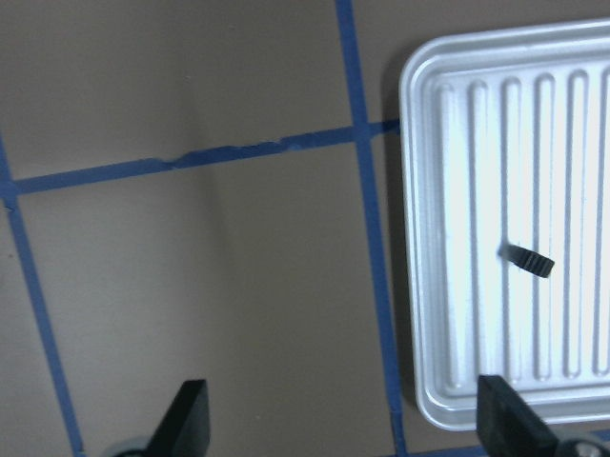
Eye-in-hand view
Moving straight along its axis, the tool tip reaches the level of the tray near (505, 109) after 5.3 in.
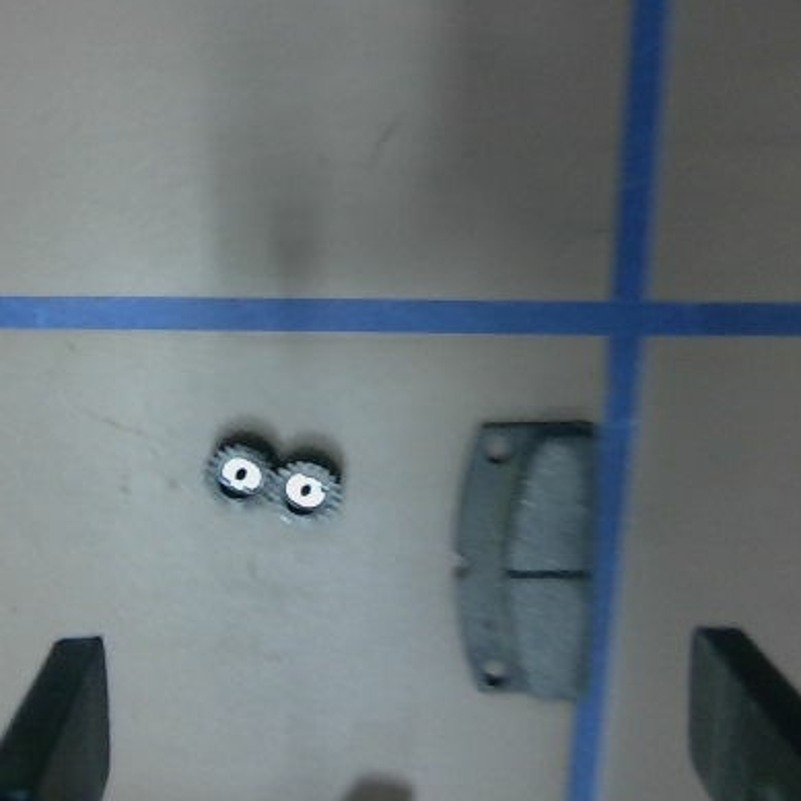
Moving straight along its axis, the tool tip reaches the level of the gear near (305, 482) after 5.0 in.
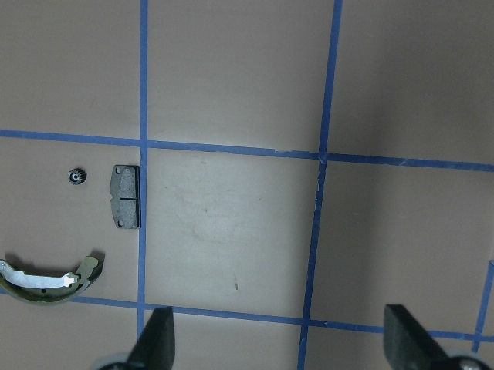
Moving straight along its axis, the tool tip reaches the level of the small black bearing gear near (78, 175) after 13.1 in.
